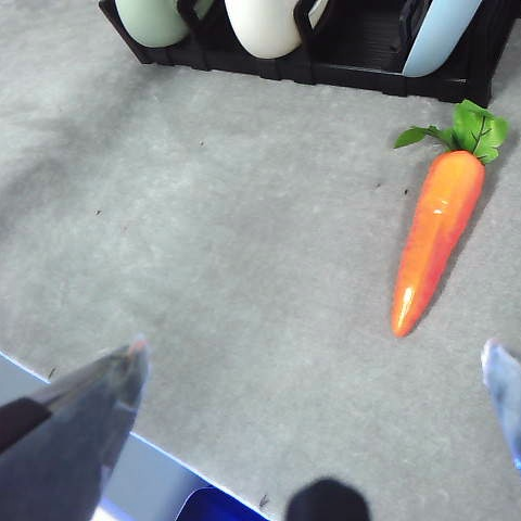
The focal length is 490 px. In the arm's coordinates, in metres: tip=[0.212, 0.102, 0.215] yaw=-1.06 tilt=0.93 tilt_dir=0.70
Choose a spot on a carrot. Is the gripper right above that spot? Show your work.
Carrot: at (436, 232)
Going straight down, the gripper lands at: (397, 465)
Gap right in the picture ≈ 0.043 m
Gap up in the picture ≈ 0.146 m
Picture right, in the arm's axes = (cos(yaw), sin(yaw)) = (cos(-1.06), sin(-1.06)) = (0.489, -0.872)
Picture up, in the arm's axes = (-sin(yaw), cos(yaw)) = (0.872, 0.489)
Move = gap right × picture right + gap up × picture up = 0.043 × (0.489, -0.872) + 0.146 × (0.872, 0.489) = (0.148, 0.034) m
New position = tip + move = (0.212, 0.102) + (0.148, 0.034) = (0.360, 0.136) m
Distance to move = √(0.148² + 0.034²) = 0.152 m
Lined up (within 0.02 m)? 0.152 ≥ 0.02, so no
